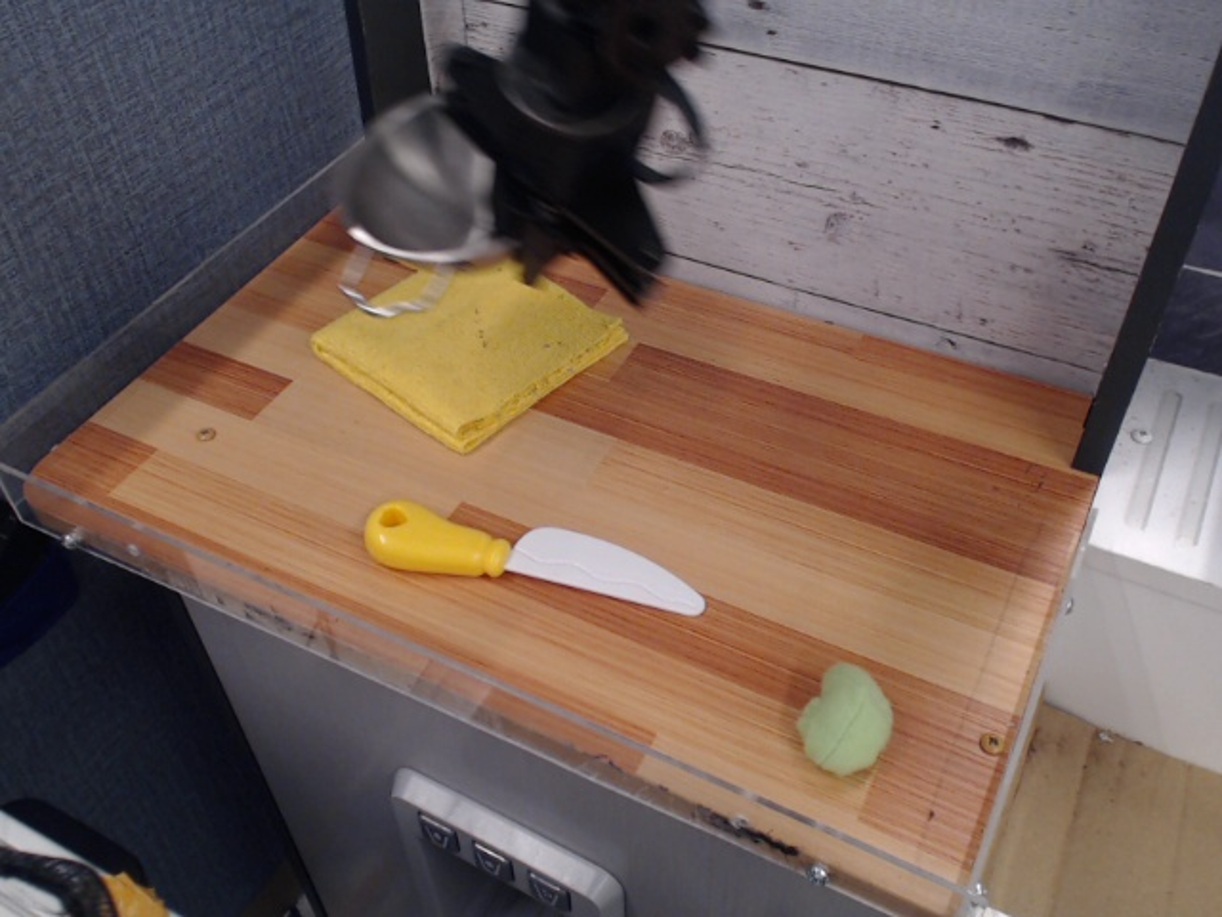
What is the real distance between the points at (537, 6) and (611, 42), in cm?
3.0
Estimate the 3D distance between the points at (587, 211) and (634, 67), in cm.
6.8
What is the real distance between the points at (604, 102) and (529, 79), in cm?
2.3
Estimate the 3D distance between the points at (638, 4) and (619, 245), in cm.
9.9
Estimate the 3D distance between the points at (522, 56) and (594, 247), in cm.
7.7
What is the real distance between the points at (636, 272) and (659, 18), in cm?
10.4
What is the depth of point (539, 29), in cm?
32.4
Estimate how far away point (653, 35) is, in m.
0.314
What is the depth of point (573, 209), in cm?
38.3
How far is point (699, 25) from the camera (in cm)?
32.6
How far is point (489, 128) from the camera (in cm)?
38.8
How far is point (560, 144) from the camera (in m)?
0.357
